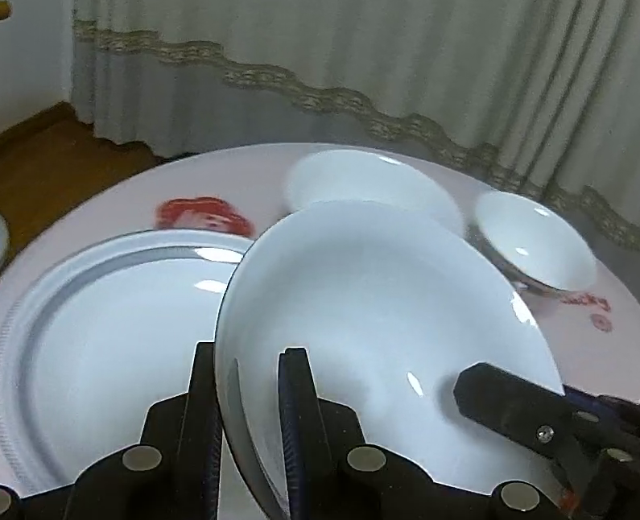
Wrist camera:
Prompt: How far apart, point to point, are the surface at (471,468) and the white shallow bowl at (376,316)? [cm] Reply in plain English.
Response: It comes to 6.3 centimeters.

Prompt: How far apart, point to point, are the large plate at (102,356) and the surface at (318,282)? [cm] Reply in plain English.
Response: It comes to 19.4 centimeters.

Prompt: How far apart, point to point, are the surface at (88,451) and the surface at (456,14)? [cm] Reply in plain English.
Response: It comes to 124.1 centimeters.

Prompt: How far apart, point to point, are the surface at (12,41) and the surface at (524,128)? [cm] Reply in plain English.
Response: It comes to 162.0 centimeters.

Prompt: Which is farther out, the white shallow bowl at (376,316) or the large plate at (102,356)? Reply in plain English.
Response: That's the large plate.

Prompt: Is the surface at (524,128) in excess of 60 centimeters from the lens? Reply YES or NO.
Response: YES.

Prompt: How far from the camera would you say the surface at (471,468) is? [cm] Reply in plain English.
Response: It's 16.1 centimeters away.

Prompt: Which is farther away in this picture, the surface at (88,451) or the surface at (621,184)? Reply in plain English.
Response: The surface at (621,184).

